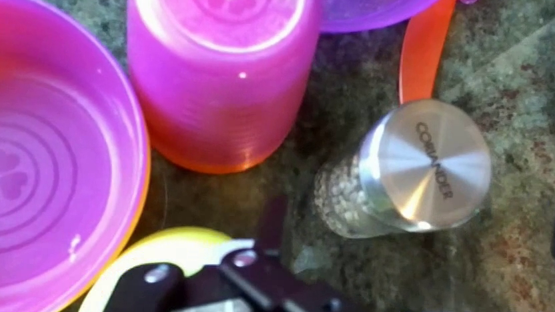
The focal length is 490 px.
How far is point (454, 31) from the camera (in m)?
0.283
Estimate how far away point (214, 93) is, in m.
0.149
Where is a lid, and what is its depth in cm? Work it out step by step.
Pixel: (424, 165)
Opposite edges: (397, 108), (452, 226)
Apparent size = √((452 − 397)² + (226 − 108)²) = 130 px
Actual size ≈ 4.2 cm
Distance = focal length × actual size ÷ apparent size = 490 × 4.2 ÷ 130 = 15.8 cm
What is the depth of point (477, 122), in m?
0.274
